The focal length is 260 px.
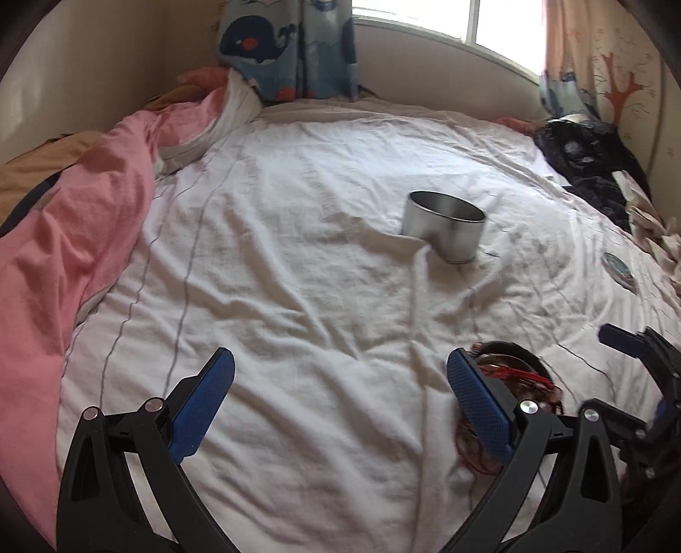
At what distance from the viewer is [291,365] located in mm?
161

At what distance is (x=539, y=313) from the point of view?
216 millimetres

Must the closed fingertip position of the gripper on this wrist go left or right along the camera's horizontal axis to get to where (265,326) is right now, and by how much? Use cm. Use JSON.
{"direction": "left", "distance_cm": 5.2}

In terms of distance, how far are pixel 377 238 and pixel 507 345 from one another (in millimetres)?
156

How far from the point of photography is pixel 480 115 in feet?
3.155

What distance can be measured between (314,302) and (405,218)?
0.149 metres

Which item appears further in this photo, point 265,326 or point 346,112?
point 346,112

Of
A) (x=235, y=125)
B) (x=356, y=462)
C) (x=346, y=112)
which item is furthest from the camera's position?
(x=346, y=112)

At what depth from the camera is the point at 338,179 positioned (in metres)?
0.376

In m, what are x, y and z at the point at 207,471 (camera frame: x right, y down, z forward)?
(-0.069, 0.103, 0.098)

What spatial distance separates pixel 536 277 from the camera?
9.93 inches

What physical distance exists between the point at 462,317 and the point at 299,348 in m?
0.138

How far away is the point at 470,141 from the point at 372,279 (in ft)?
2.575

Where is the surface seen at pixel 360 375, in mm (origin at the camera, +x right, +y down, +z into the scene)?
(14, 61, 154)

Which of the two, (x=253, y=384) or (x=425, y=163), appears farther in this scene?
(x=425, y=163)

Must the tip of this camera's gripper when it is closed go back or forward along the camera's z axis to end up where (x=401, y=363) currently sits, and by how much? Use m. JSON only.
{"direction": "forward", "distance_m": 0.033}

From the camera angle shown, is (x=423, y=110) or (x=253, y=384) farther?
(x=423, y=110)

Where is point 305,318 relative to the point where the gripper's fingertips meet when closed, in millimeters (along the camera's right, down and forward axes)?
(-24, -5, 59)

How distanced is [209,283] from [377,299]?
0.475 feet

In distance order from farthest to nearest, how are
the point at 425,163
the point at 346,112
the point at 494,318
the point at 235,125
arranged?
the point at 346,112, the point at 235,125, the point at 425,163, the point at 494,318

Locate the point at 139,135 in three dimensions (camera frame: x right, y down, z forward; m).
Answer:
(-0.297, -0.212, 0.263)

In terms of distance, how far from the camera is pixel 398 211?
1.128 feet

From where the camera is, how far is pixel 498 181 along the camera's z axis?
0.500 meters

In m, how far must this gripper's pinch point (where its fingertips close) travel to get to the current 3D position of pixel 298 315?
0.067

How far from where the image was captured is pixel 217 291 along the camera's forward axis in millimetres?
205

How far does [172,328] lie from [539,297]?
0.361 metres

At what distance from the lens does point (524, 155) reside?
70.6 centimetres
